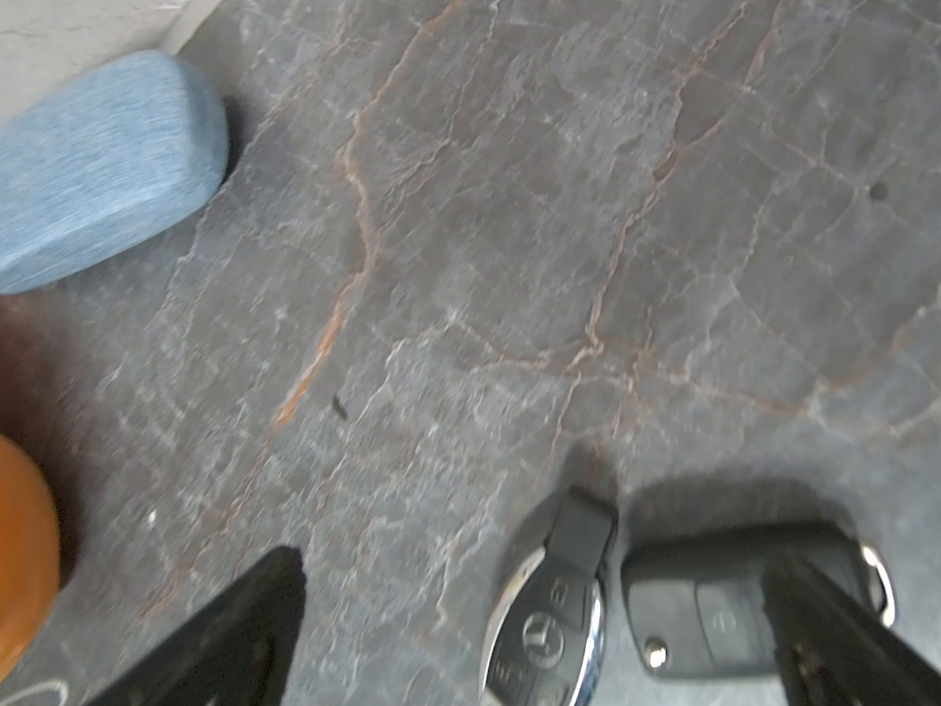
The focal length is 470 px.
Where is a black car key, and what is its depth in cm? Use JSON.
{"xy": [544, 637], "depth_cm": 14.1}
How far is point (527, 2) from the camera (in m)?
0.167
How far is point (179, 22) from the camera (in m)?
0.228
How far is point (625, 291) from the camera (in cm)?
15.3
